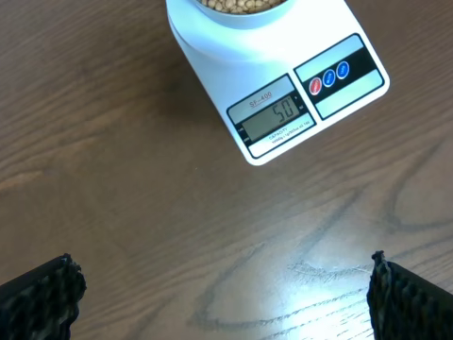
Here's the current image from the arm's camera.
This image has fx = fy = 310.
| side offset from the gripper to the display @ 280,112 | right: 5.0 centimetres |
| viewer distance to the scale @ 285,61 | 28.2 centimetres |
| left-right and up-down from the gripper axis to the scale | right: 5.3 centimetres, then up: 3.8 centimetres |
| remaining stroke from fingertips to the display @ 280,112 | 20.9 centimetres |
